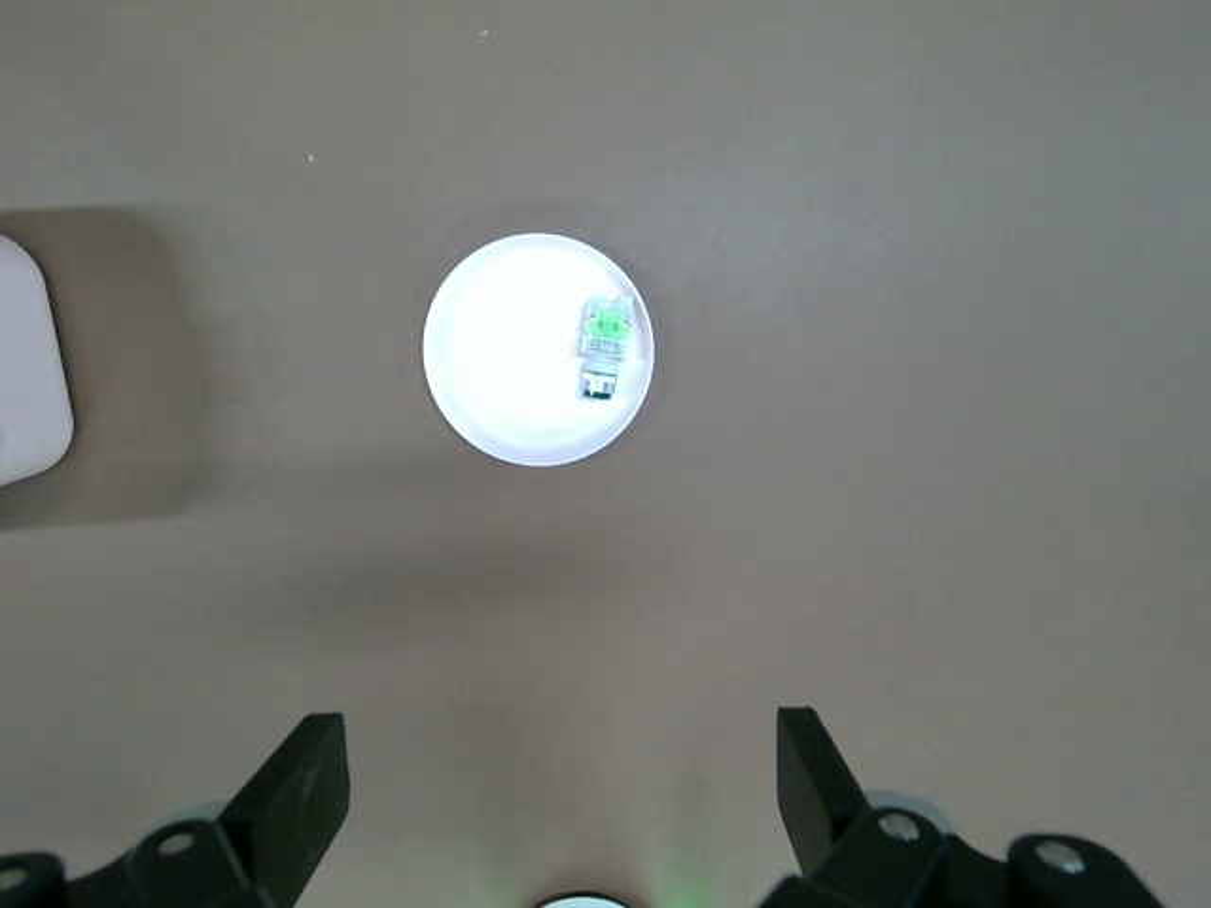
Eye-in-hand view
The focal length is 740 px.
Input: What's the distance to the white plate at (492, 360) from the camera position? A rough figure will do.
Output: 24 inches
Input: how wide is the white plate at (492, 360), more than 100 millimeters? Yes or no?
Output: yes
